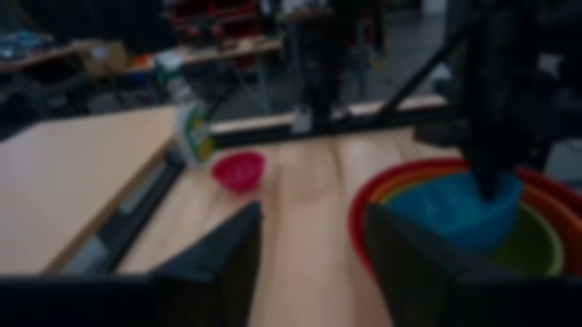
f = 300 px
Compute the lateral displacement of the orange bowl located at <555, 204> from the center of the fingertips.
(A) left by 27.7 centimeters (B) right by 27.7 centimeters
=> B
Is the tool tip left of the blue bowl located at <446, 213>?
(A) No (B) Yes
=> B
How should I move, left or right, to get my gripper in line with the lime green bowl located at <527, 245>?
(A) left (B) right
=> B
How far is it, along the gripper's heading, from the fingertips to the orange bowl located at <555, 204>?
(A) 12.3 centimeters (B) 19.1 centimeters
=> B
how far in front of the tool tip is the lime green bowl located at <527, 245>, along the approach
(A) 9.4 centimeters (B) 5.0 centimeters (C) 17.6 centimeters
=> C
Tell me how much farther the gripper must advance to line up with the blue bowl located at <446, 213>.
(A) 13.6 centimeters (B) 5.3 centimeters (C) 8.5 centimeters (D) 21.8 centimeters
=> D
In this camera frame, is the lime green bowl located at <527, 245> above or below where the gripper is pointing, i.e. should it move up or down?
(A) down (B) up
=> A
